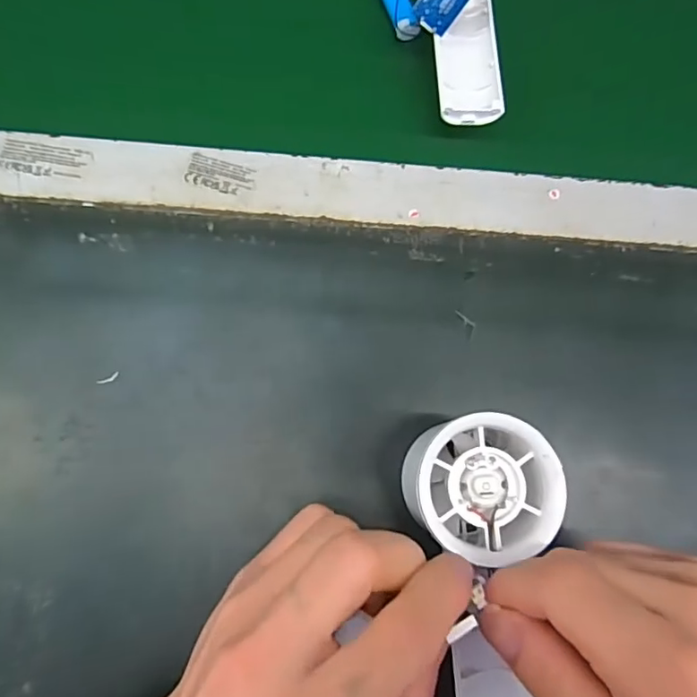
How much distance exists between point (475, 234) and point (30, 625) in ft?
0.921

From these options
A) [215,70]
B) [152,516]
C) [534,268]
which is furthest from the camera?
[215,70]

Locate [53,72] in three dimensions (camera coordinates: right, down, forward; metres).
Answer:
(-0.522, -0.490, 0.947)

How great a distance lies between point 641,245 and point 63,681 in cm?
34.8

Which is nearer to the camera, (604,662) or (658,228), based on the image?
(604,662)

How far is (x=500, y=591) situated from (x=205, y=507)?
0.139 m

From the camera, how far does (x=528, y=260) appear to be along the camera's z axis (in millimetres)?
289

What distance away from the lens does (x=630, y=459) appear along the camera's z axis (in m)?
0.279

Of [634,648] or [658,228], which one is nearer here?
[634,648]

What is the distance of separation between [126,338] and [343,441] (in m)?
0.119

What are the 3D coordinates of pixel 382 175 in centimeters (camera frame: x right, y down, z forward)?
(1.8, -9.6, 29.7)

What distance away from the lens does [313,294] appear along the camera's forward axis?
284 millimetres

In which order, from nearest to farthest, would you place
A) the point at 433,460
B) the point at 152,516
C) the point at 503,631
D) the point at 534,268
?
the point at 503,631, the point at 433,460, the point at 152,516, the point at 534,268

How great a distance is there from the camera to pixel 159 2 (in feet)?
3.374

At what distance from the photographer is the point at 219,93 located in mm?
1146

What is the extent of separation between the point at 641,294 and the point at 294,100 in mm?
1084

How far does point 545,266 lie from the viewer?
28.8cm

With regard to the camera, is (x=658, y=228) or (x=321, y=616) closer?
(x=321, y=616)

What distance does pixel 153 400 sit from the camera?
270mm

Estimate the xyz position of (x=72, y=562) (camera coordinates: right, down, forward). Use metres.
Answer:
(-0.125, 0.096, 0.252)

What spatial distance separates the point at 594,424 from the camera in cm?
28.0

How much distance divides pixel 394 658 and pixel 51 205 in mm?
265

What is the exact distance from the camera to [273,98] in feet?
3.886
